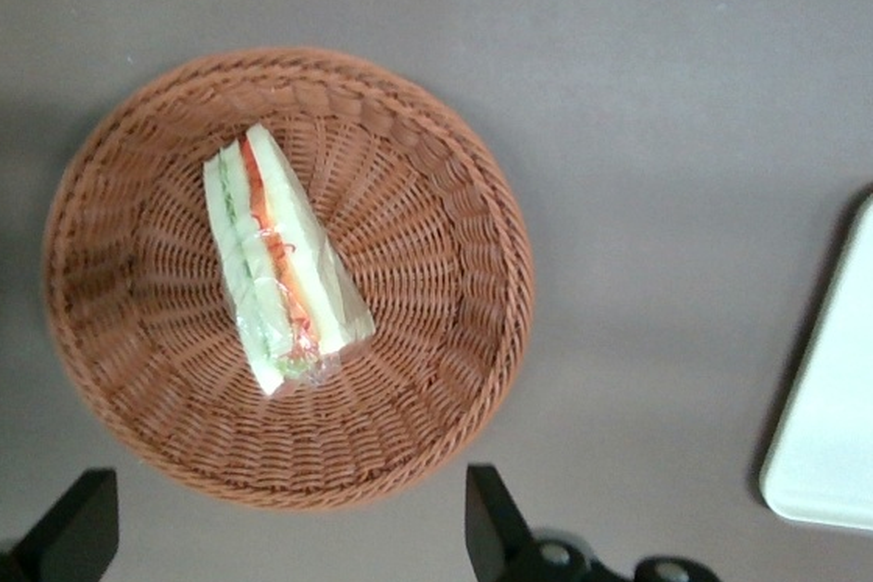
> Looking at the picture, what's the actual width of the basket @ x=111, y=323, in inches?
11.4 in
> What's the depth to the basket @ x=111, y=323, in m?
0.390 m
